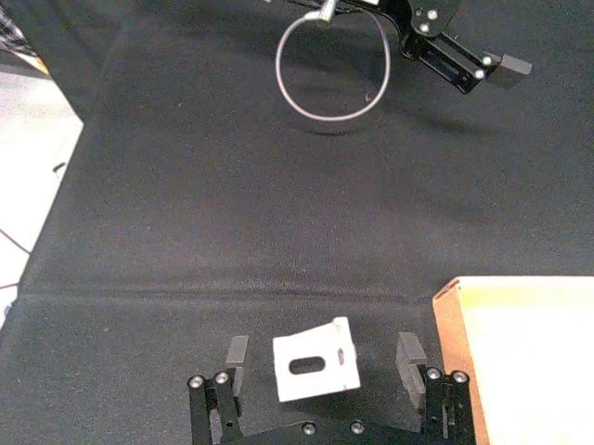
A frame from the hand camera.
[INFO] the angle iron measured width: 35 mm.
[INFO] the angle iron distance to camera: 214 mm.
